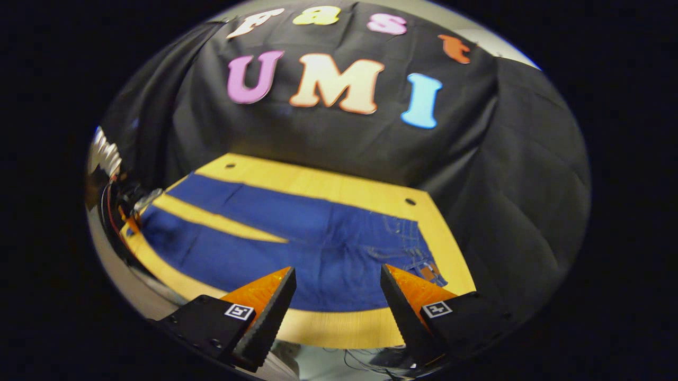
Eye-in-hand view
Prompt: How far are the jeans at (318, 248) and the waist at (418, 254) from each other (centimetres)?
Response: roughly 26.0 cm

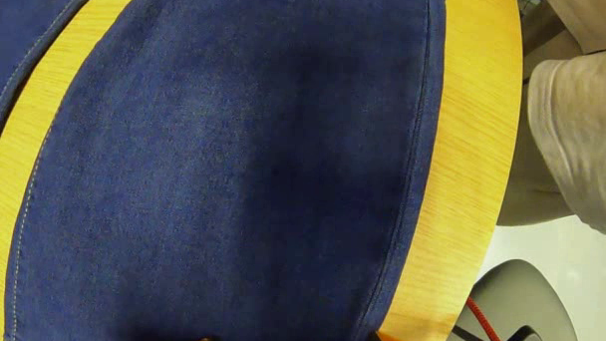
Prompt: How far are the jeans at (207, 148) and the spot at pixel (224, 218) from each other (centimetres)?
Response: roughly 1.8 cm

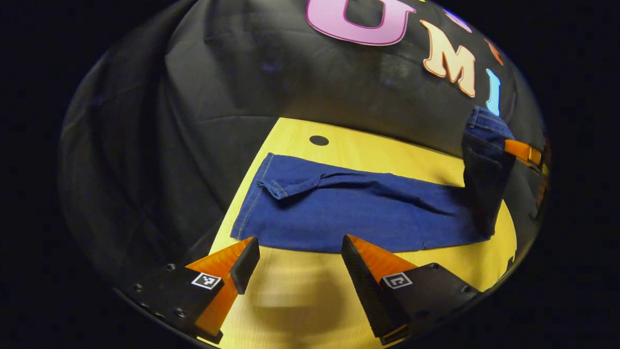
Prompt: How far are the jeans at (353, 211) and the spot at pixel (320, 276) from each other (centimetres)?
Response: roughly 13.4 cm

